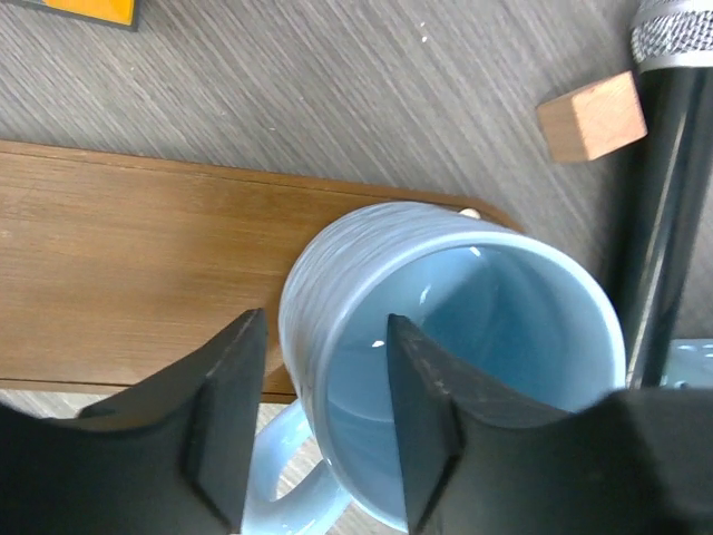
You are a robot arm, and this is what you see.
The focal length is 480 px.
From the viewpoint of this photo, pixel (401, 39) is 8.8 inches away.
Of the pair pixel (511, 313) and the black microphone at pixel (673, 191), the one farther out is the black microphone at pixel (673, 191).
The light blue mug at pixel (484, 323) and the wooden tray at pixel (60, 268) are 6.9 inches apart.
The z-distance from the camera to pixel (402, 422) is 4.7 inches.
The distance separating pixel (275, 456) and the black microphone at pixel (673, 191) is roughly 8.1 inches.
In this image, the depth of the light blue mug at pixel (484, 323) is roughly 8.0 inches.
